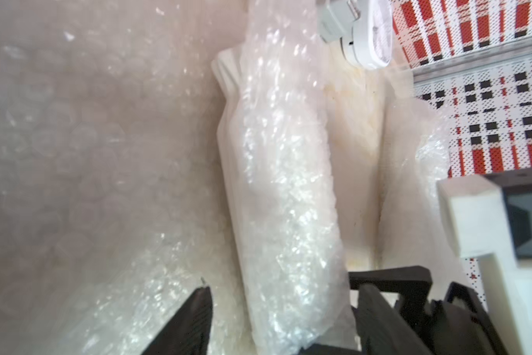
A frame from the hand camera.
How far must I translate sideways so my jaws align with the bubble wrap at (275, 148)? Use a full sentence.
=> The left/right displacement of the bubble wrap at (275, 148) relative to the tool tip is 0.3 cm to the left.
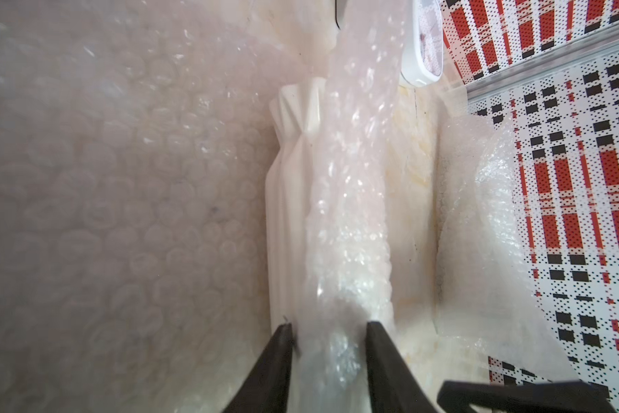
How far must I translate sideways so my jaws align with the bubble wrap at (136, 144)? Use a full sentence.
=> The left/right displacement of the bubble wrap at (136, 144) relative to the tool tip is 7.7 cm to the left.
